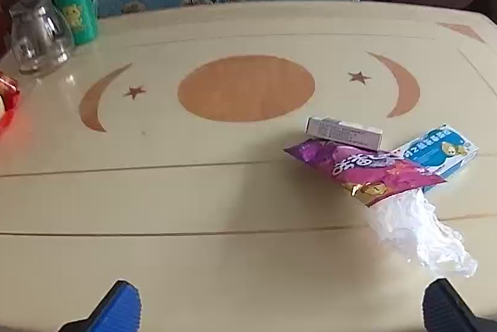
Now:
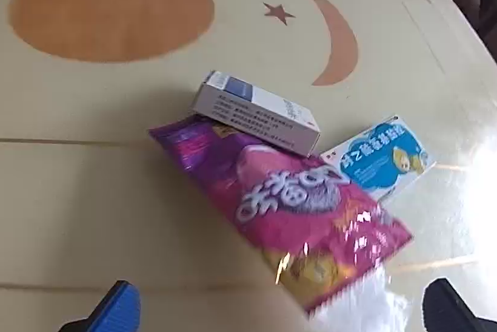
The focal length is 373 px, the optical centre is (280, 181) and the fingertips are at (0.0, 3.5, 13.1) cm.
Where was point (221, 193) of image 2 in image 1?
[323, 166]
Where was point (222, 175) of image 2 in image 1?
[324, 159]
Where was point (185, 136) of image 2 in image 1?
[304, 147]
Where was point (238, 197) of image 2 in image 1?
[333, 166]
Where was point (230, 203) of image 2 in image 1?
[329, 169]
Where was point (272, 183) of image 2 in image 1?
[351, 158]
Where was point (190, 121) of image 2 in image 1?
[306, 141]
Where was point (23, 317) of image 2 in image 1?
[214, 248]
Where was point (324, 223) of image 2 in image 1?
[381, 171]
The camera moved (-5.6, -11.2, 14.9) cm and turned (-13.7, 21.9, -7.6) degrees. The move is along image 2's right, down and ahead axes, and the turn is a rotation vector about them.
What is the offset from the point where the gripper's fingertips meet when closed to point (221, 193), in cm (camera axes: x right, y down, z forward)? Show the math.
Same point in image 1: (323, 166)
Lens distortion: small
Without the rotation = (323, 166) rotated by (13.7, -21.9, 7.6) degrees = (184, 68)
Shift in y = 68 - 193 = -125 px
Pixels from centre = 68 - 181 = -113 px
Depth = (focal length * move down - pixels from centre * move ahead) / shift = (373 * (-11.2) - (-113) * 14.9) / (-125) = (-4177.6 - (-1683.7)) / (-125) = -2493.9 / (-125) = 20.0 cm
Right of the camera = (x - centre x) * depth / focal length = (221 - 280) * 20.0 / 373 = -3.2 cm
Down from the camera = (y - centre y) * depth / focal length = (193 - 181) * 20.0 / 373 = 0.6 cm
From the fingertips = (right, down, depth) - fingertips = (-3.2, 0.6, 20.0) - (0.0, 3.5, 13.1) = (-3.2, -2.9, 6.9) cm
If I closed now, would that point be between the fingertips? no
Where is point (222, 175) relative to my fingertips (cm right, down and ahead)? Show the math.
Same point in image 1: (324, 159)
Lens distortion: small
Without the rotation = (324, 159) rotated by (13.7, -21.9, 7.6) degrees = (186, 60)
Shift in y = 60 - 175 = -115 px
Pixels from centre = 60 - 181 = -121 px
Depth = (focal length * move down - pixels from centre * move ahead) / shift = (373 * (-11.2) - (-121) * 14.9) / (-115) = (-4177.6 - (-1802.9)) / (-115) = -2374.7 / (-115) = 20.6 cm
Right of the camera = (x - centre x) * depth / focal length = (222 - 280) * 20.6 / 373 = -3.2 cm
Down from the camera = (y - centre y) * depth / focal length = (175 - 181) * 20.6 / 373 = -0.3 cm
From the fingertips = (right, down, depth) - fingertips = (-3.2, -0.3, 20.6) - (0.0, 3.5, 13.1) = (-3.2, -3.8, 7.5) cm
If I closed now, would that point be between the fingertips? no
